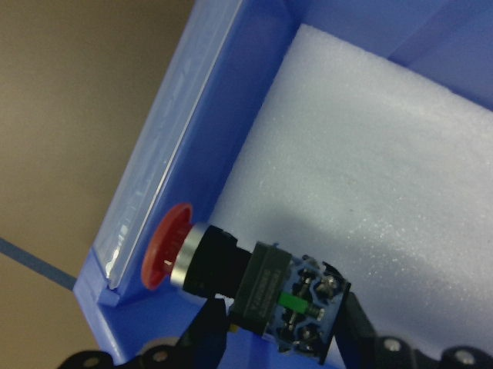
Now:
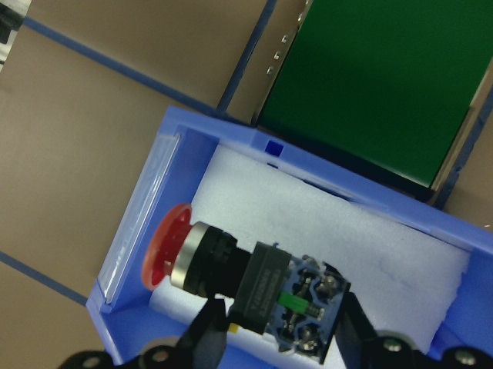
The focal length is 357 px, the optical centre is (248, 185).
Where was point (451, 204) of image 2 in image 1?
out of view
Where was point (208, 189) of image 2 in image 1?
[282, 102]
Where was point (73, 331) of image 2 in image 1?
[55, 327]
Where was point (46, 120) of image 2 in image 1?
out of view
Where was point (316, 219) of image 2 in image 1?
[468, 155]
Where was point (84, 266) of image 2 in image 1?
[72, 227]
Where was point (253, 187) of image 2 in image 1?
[359, 98]
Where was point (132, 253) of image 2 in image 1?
[157, 201]
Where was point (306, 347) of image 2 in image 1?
moved
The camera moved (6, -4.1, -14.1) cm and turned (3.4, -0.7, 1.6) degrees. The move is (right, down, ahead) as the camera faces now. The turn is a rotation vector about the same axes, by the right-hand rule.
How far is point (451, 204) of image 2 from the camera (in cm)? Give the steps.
Match in image 1: out of view, so can't triangulate
Depth by eye ≈ 36.0 cm
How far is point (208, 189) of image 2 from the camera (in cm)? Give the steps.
Match in image 1: (282, 102)
Lens distortion: small
With the camera's turn undone = (282, 102) rotated by (-3.4, 0.7, -1.6) degrees = (284, 123)
Parallax in x = 284 − 208 = 76 px
Pixels from centre = 284 − 248 = 36 px
Depth = (focal length × move right − pixels from centre × move ahead) ÷ parallax = (357 × 6 − 36 × (-14.1)) ÷ 76 = (2142 − (-507.6)) ÷ 76 = 2649.6 ÷ 76 = 34.9 cm
